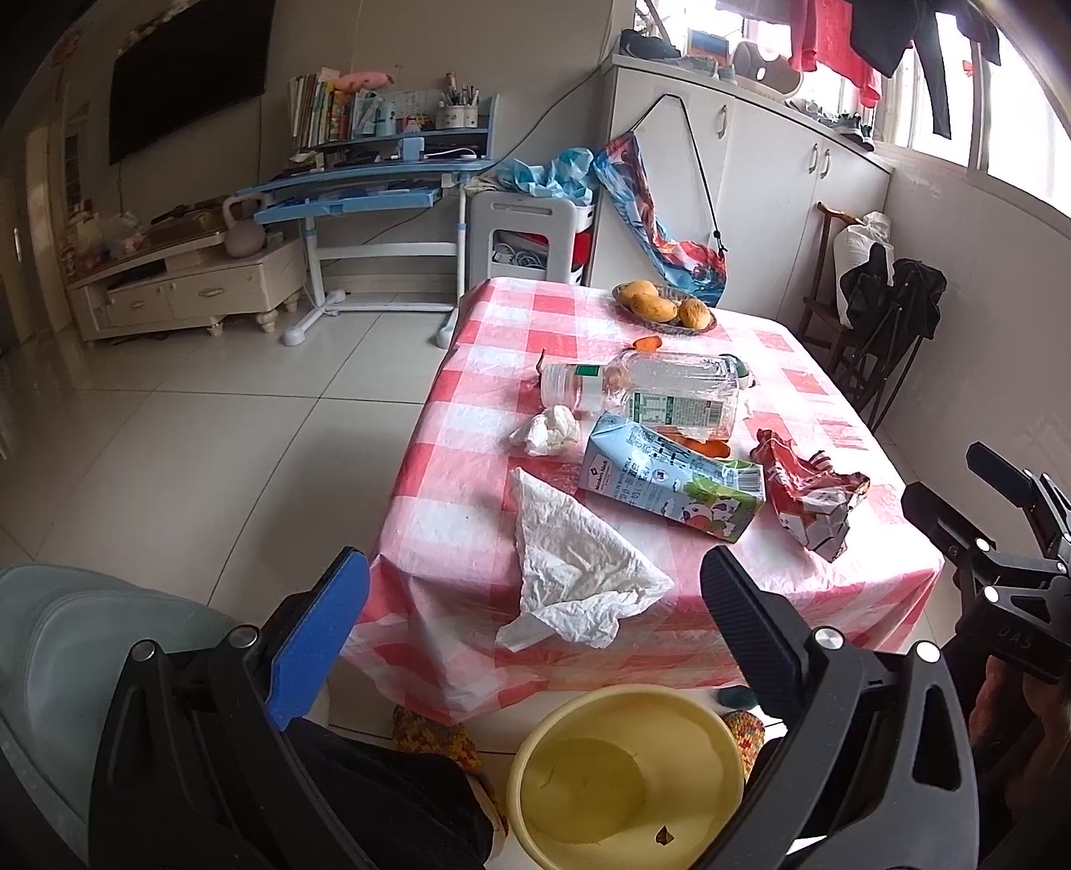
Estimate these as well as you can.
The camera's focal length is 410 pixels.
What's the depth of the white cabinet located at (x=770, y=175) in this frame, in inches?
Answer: 40.4 in.
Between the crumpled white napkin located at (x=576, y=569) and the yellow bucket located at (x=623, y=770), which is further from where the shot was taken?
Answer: The yellow bucket.
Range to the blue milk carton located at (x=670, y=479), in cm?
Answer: 24.5 cm.
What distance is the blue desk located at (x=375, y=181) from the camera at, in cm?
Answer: 96.5 cm.
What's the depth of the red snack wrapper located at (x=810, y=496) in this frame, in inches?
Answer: 9.9 in.
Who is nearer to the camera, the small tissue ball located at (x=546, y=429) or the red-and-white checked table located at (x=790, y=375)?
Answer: The small tissue ball.
